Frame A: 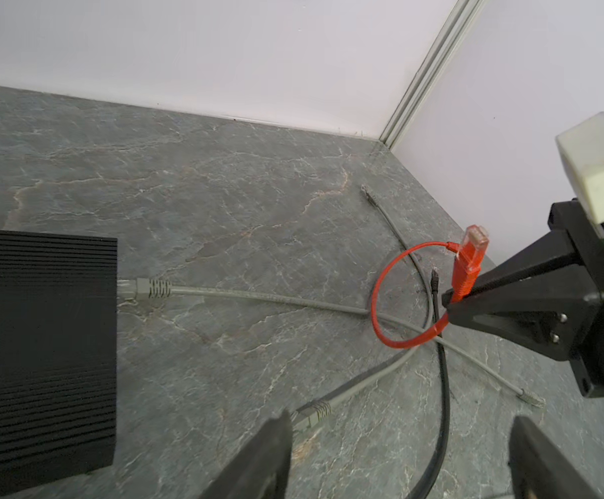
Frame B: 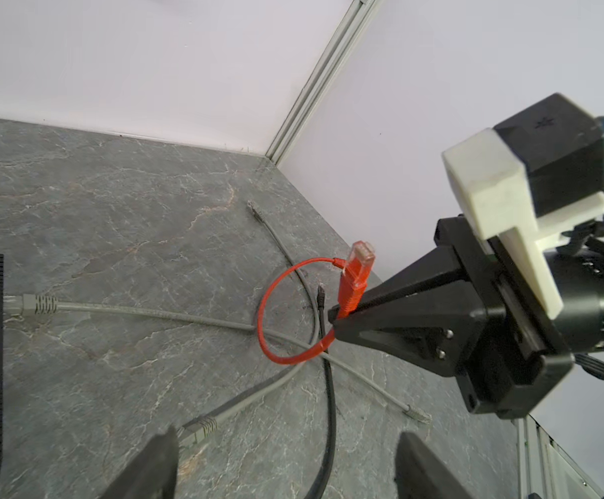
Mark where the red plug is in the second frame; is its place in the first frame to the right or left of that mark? right
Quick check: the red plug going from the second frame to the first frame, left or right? right
